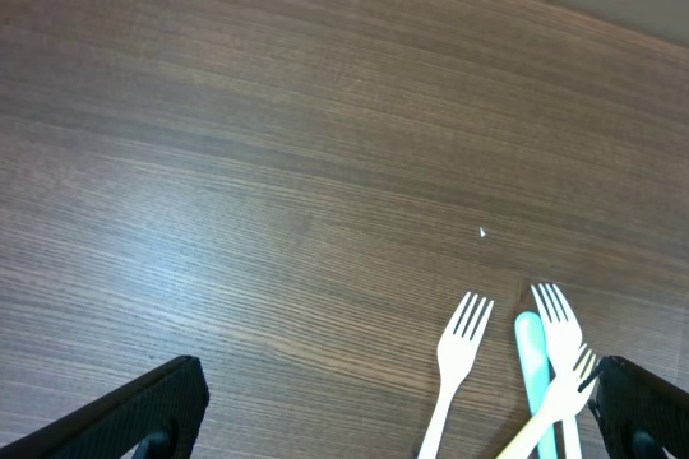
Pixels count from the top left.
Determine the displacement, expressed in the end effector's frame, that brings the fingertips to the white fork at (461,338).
Right: 4.0 centimeters; down: 12.3 centimeters; forward: 15.6 centimeters.
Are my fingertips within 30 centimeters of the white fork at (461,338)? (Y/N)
Y.
